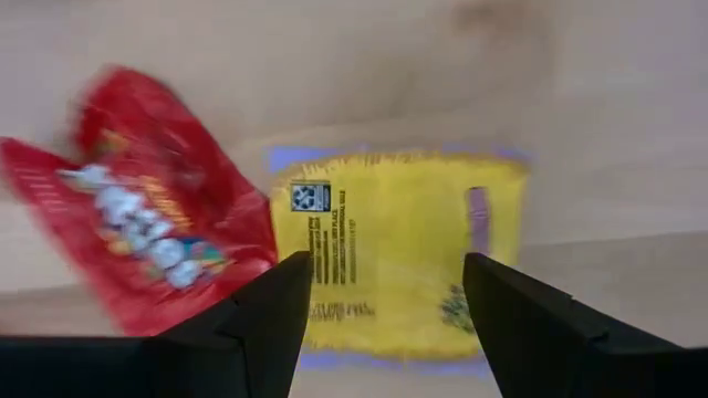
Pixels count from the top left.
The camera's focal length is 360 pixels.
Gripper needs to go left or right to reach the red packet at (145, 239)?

left

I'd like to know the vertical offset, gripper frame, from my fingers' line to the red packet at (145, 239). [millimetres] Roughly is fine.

up: 4

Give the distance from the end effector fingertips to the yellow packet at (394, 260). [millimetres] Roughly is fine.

12

